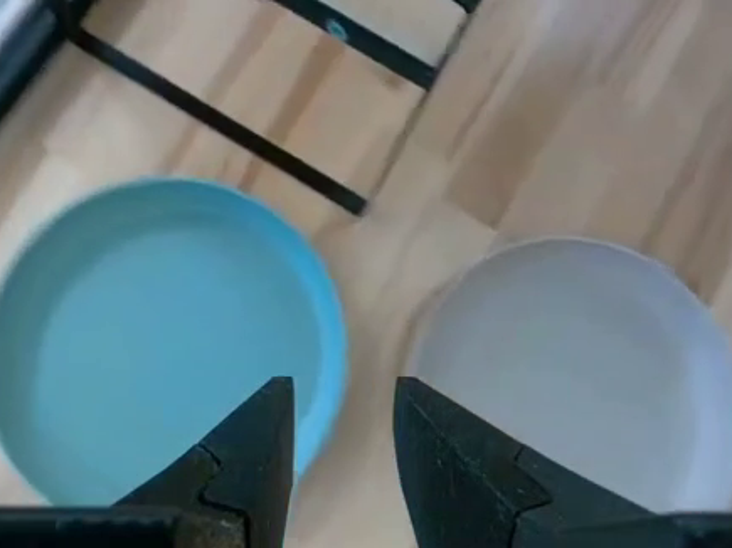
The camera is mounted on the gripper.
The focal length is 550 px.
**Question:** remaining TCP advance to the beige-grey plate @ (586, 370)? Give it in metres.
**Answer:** 0.184 m

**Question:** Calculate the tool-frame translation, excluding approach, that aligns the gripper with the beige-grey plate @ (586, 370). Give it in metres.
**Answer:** right 0.153 m, down 0.085 m

